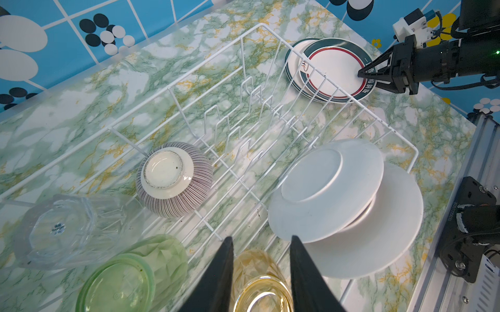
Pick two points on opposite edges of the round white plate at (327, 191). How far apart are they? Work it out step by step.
True size ≈ 16.5 cm
Edge pixels: (271, 228), (380, 152)
Size in pixels = √((380 - 271)² + (228 - 152)²) = 133 px
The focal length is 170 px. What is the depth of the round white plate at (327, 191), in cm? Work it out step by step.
Distance from the camera = focal length × true size / size in pixels = 170 × 16.5 / 133 = 21.1 cm
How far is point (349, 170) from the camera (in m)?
0.208
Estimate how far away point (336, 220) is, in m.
0.180
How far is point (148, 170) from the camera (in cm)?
23.2
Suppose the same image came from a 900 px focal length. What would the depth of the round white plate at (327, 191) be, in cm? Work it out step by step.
Distance from the camera = focal length × true size / size in pixels = 900 × 16.5 / 133 = 111.7 cm
